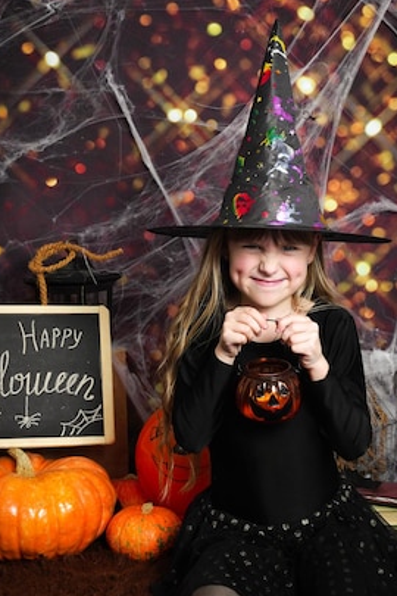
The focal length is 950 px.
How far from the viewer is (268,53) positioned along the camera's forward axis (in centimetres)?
213

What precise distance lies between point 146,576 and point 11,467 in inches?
18.7

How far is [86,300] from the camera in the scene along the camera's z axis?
2.89 metres

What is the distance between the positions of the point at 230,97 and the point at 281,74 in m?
0.97

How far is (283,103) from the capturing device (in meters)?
2.11

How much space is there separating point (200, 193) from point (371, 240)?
100 centimetres

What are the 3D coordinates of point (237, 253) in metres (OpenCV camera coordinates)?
(0.09, -0.10, 2.09)

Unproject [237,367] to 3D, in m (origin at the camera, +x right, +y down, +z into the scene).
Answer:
(0.09, 0.15, 2.13)

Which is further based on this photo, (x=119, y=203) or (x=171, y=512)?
(x=119, y=203)

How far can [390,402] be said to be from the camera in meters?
3.06

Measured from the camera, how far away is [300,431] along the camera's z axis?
2.09m

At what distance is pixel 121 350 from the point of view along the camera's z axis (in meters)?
2.98

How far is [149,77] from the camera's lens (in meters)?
3.07

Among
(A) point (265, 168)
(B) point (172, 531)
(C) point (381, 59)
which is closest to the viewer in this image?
(A) point (265, 168)

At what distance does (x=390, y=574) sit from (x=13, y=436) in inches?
46.0

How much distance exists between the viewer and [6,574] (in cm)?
228

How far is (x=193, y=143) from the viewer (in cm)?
308

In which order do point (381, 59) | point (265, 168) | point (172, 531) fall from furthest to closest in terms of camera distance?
point (381, 59)
point (172, 531)
point (265, 168)

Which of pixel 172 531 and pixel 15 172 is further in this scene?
pixel 15 172

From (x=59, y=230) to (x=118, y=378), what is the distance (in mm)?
540

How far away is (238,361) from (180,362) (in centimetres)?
15

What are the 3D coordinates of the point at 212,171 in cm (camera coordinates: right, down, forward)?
(5, -41, 310)
